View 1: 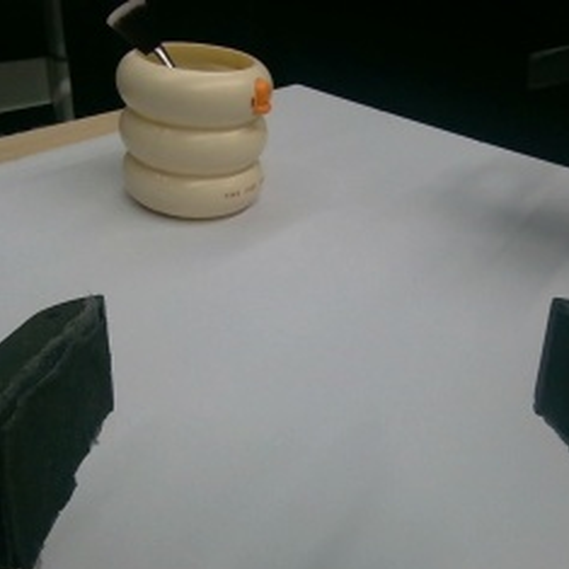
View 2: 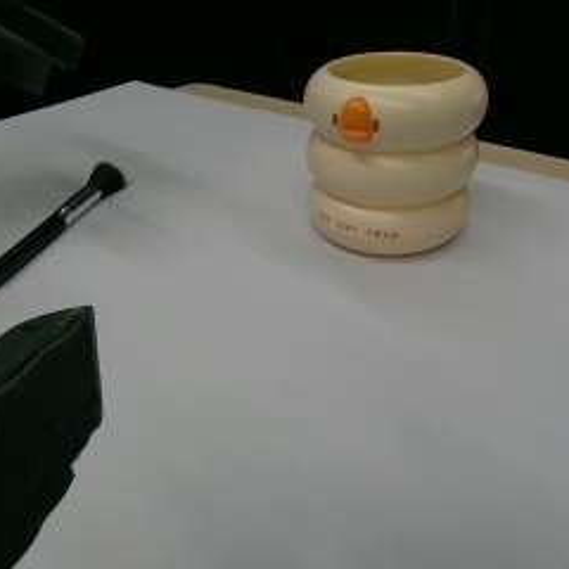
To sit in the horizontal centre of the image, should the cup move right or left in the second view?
Left.
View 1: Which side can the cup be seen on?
Left.
